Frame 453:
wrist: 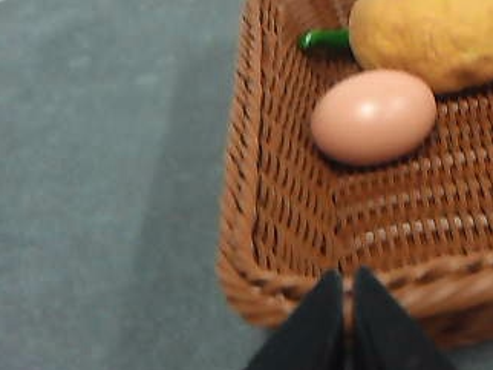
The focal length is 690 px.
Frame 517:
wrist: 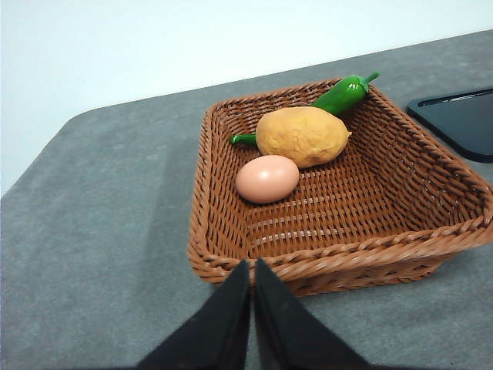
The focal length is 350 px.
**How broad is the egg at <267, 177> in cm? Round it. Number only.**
6

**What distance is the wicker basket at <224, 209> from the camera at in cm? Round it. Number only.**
28

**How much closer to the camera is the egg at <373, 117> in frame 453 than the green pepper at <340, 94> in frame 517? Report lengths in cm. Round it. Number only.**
7

